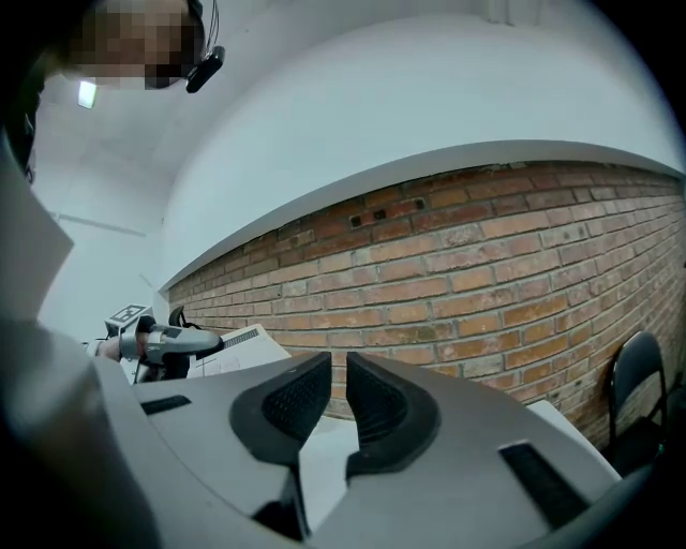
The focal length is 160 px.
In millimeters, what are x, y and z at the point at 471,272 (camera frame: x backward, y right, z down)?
(-350, 325, 1)

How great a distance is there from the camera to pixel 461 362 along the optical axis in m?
0.330

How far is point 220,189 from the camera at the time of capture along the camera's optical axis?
24.51 inches

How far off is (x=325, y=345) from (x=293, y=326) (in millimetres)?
141

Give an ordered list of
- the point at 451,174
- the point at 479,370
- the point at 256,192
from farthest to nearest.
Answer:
the point at 256,192, the point at 451,174, the point at 479,370

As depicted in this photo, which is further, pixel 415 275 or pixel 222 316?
pixel 222 316

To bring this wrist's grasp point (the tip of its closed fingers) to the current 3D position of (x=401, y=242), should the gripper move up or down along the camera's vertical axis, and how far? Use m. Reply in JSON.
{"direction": "up", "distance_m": 0.135}

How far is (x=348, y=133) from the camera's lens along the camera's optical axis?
35.8 cm

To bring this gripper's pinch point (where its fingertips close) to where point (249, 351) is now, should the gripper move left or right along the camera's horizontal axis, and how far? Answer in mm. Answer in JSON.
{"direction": "left", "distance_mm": 117}

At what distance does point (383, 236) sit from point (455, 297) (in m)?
0.255

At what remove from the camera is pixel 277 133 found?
0.487 m

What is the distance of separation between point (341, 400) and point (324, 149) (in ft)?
2.494

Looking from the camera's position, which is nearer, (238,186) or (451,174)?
(451,174)

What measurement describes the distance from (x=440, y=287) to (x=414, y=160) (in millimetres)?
319

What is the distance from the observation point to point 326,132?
15.30 inches

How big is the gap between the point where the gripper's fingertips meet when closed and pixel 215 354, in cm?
18.8

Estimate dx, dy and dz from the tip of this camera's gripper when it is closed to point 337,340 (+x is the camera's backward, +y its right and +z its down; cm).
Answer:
(-36.9, -1.2, 15.6)

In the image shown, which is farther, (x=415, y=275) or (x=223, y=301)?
(x=223, y=301)

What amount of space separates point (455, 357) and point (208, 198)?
48.49 inches

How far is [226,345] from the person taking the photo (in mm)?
191

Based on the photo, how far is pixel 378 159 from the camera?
0.324 meters

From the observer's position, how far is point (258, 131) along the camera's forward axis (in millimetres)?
550

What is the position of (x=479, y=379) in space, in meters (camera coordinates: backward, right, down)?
(-0.302, 0.357, 0.280)

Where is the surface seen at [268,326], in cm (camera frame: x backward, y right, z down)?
(-59.9, -30.1, 21.7)

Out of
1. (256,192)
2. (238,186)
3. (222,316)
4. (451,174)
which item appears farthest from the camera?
(222,316)

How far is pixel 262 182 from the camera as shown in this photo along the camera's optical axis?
0.479m

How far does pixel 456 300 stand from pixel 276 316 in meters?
0.600
